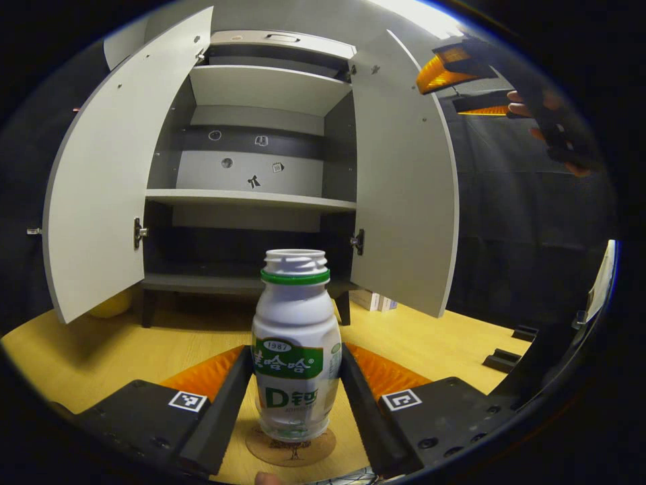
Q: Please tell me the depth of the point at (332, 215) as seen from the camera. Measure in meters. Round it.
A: 0.64 meters
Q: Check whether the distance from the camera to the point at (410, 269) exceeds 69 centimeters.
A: No
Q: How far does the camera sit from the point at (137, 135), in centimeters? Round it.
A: 22 centimeters
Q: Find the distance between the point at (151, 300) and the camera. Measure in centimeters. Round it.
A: 35 centimeters
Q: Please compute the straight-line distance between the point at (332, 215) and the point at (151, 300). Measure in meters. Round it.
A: 0.55 meters
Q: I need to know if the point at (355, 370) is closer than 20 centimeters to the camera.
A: Yes
